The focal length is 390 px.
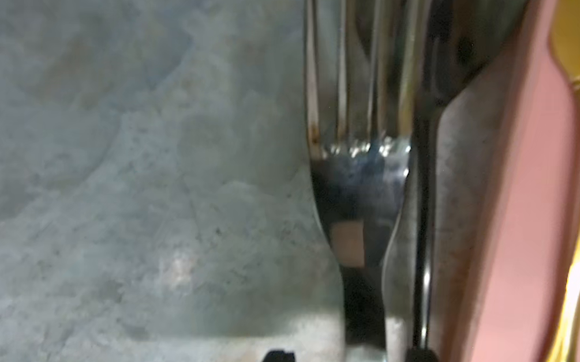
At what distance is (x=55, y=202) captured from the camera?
0.102 meters

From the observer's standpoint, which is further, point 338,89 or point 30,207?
point 30,207

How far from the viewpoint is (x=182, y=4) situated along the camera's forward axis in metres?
0.085

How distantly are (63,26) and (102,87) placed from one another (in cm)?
1.3

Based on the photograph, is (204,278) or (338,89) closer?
(338,89)

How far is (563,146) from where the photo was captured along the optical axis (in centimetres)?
8.5

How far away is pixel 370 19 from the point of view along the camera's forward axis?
0.238 feet

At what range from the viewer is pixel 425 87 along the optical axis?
0.076m

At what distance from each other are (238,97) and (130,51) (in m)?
0.024

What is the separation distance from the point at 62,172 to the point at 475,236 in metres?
0.102

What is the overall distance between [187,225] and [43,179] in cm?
3.3

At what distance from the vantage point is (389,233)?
8.7 cm

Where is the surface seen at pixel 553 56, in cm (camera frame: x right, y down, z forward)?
(6.0, -2.7, 7.8)

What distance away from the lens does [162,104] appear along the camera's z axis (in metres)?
0.092

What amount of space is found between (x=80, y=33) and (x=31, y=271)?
57mm

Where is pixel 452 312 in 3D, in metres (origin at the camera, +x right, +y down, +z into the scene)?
(0.046, 0.034, 0.105)

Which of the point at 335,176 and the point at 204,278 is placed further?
the point at 204,278

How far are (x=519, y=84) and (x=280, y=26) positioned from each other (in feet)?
0.184

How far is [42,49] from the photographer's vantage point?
0.296ft

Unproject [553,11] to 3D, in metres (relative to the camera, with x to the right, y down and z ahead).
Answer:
(0.057, -0.034, 0.074)

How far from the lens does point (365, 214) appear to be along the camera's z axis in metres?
0.086
